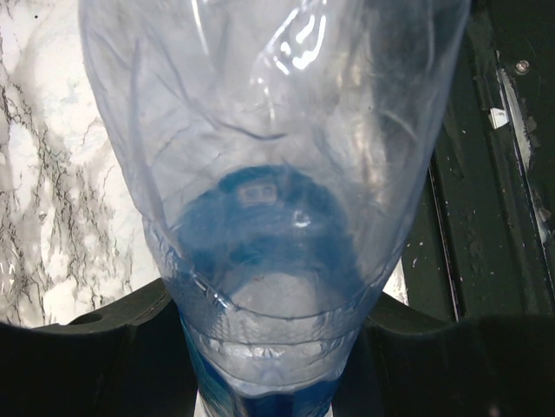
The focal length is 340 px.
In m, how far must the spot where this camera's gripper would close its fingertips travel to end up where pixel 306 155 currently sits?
0.135

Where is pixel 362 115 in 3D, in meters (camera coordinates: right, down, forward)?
(0.065, -0.076, 0.268)

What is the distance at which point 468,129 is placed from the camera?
0.259m

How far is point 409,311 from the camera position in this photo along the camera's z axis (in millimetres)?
81

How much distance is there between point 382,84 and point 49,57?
283 millimetres

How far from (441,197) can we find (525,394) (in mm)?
250

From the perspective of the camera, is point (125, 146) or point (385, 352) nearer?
point (385, 352)

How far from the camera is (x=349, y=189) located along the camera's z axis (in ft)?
0.860

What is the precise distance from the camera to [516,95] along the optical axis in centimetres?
25.6

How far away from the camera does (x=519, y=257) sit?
0.797ft

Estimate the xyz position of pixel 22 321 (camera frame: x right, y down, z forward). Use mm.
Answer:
(-199, 84, 259)

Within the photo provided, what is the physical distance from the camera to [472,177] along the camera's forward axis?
0.835 feet

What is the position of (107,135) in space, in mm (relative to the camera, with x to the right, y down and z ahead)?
(-141, -63, 276)

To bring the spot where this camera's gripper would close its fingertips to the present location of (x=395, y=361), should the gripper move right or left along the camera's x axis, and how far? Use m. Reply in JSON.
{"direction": "right", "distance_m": 0.024}

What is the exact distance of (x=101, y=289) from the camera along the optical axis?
0.259 metres

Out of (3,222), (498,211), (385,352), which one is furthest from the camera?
(3,222)

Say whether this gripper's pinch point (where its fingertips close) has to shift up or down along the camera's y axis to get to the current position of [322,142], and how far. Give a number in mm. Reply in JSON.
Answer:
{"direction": "up", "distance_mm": 74}

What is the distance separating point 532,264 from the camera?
24.1cm

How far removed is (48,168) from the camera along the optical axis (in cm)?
27.5

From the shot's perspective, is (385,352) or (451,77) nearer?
(385,352)

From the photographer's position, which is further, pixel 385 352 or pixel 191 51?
pixel 191 51

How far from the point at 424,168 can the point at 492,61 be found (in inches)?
3.95

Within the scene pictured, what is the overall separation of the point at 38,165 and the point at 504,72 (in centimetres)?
37.8

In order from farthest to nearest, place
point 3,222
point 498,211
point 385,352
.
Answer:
point 3,222 > point 498,211 > point 385,352

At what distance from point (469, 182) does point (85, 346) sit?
0.886ft

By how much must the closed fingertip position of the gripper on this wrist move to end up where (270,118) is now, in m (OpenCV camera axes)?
(-0.001, -0.093, 0.118)

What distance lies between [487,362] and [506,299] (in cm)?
25.6
